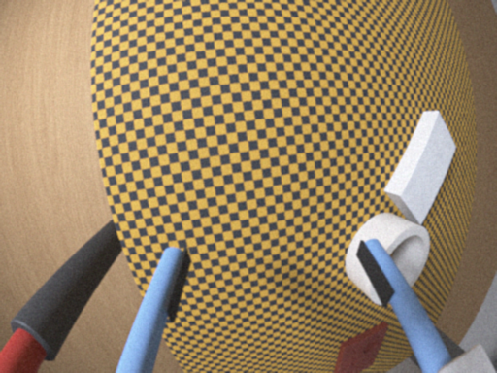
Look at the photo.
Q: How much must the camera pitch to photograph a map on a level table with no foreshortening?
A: 15 deg
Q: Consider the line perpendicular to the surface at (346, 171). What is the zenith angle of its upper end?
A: 0 deg
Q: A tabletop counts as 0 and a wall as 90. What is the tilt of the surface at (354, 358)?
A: 2 deg
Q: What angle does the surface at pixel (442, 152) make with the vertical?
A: 90 deg
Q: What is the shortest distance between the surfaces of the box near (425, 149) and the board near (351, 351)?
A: 19 cm
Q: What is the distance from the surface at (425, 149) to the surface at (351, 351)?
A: 31 cm
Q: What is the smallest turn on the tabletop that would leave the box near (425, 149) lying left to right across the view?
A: 53 deg
